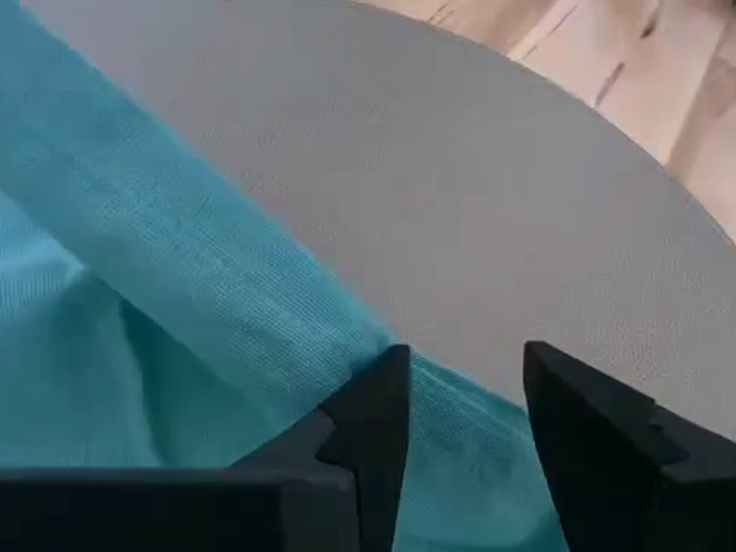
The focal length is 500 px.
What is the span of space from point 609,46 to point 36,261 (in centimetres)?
26.9

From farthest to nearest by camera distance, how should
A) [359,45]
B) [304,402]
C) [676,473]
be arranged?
1. [359,45]
2. [304,402]
3. [676,473]

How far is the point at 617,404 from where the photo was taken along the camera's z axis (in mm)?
70

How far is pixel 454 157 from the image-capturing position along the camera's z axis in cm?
19.0

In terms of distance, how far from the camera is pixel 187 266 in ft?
0.343

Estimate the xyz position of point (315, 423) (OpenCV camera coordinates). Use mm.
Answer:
(-7, 20, 69)

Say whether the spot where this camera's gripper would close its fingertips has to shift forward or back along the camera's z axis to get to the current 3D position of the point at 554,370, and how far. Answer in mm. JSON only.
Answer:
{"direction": "back", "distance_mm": 25}

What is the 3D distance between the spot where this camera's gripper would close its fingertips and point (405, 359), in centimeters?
1.9

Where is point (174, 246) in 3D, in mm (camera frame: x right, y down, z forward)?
(-39, -6, 106)

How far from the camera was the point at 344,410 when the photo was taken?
7.3cm

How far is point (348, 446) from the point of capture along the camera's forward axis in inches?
2.45

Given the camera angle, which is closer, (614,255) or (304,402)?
(304,402)

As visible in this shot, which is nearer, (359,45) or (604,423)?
(604,423)

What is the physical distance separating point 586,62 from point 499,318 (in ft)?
0.524

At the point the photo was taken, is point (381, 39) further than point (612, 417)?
Yes

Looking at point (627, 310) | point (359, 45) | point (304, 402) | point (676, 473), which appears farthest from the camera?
point (359, 45)

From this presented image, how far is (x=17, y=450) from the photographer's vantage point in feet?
0.385

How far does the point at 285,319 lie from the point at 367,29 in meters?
0.163

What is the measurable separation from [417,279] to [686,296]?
0.356 feet

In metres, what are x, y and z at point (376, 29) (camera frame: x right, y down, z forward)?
(0.004, -0.107, 0.217)

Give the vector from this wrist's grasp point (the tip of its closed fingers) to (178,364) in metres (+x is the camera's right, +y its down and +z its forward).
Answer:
(-0.068, 0.002, 0.021)

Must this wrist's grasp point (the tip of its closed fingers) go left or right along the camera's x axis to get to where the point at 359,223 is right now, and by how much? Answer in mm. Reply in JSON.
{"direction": "left", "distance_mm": 23}

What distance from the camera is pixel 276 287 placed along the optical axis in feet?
0.340

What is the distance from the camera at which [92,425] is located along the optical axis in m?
0.121

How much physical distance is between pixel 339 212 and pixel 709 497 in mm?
138

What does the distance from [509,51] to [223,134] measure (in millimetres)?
142

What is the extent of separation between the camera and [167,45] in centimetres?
18.8
